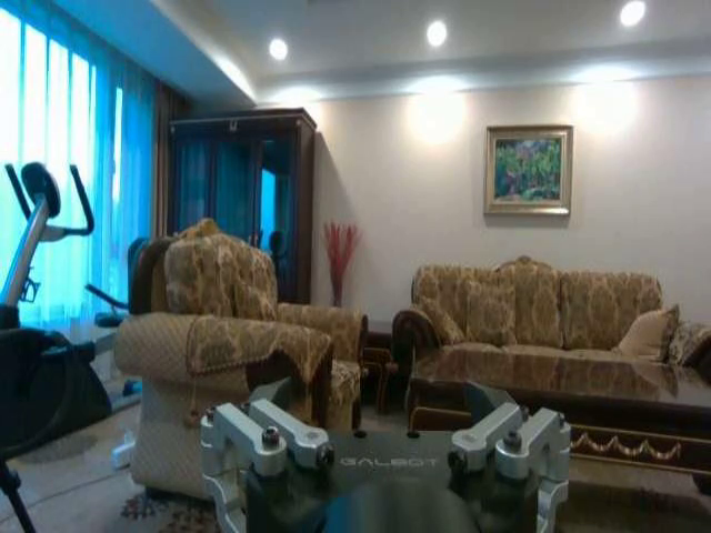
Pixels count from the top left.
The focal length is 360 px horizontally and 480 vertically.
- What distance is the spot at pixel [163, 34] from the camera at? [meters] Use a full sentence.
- The range from the camera to the spot at pixel [163, 34] is 3.089 m.
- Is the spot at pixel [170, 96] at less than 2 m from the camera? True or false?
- False.
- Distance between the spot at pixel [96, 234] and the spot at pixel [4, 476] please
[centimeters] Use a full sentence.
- Measured in 3D, the distance from the spot at pixel [96, 234] to the spot at pixel [4, 476] is 301.4 cm.
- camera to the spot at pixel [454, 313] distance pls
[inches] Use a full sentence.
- Measured from the camera, the spot at pixel [454, 313] is 129.4 in away.
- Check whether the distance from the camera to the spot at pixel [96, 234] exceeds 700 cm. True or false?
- False.
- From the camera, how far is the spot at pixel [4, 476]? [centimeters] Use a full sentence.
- From the lens, the spot at pixel [4, 476] is about 88.2 cm away.
